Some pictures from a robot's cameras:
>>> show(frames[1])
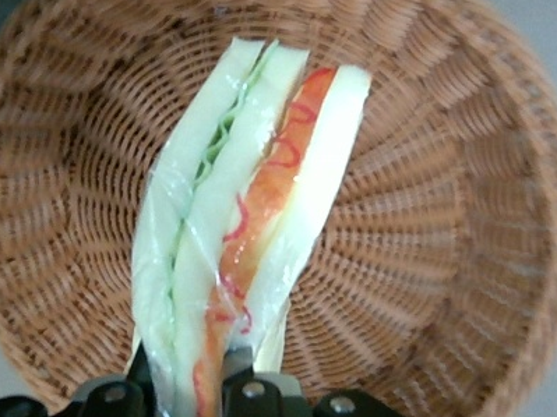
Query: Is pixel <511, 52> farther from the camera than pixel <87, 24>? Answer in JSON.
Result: {"result": false}
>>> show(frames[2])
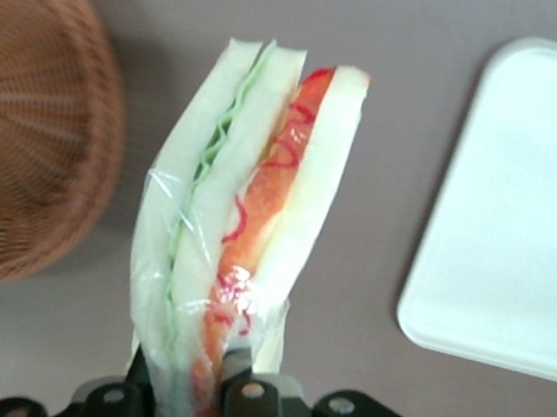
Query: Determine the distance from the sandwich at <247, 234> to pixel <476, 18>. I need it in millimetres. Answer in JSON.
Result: {"result_mm": 331}
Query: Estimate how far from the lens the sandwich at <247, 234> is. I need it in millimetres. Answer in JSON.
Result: {"result_mm": 135}
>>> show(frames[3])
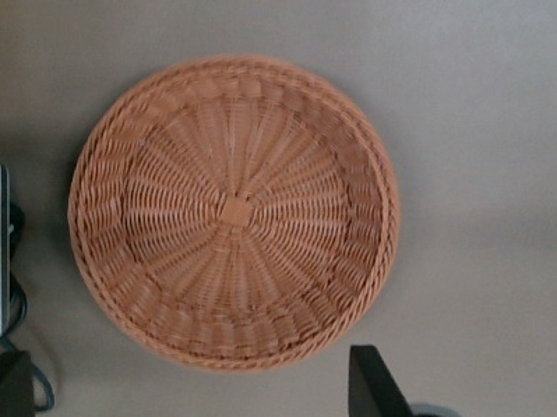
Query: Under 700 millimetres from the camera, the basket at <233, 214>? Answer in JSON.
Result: {"result": true}
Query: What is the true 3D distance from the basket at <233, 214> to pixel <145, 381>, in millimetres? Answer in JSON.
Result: {"result_mm": 213}
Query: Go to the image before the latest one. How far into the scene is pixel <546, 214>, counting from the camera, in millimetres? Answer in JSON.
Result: {"result_mm": 441}
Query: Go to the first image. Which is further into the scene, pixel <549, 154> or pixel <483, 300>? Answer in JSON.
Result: {"result": "pixel <483, 300>"}
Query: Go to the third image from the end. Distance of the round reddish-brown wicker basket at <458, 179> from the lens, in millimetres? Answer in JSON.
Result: {"result_mm": 267}
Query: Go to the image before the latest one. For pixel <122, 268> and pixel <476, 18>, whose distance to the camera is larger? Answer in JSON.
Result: {"result": "pixel <122, 268>"}
